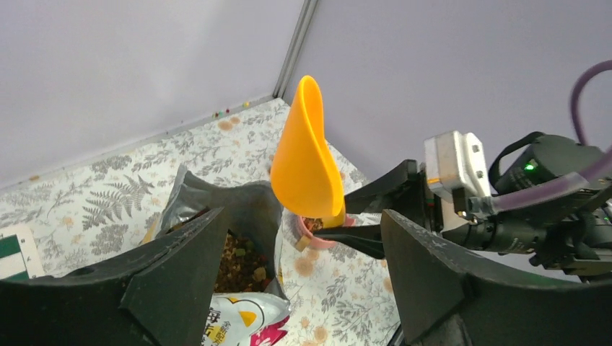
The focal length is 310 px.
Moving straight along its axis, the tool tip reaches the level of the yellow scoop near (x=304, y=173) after 0.030 meters.
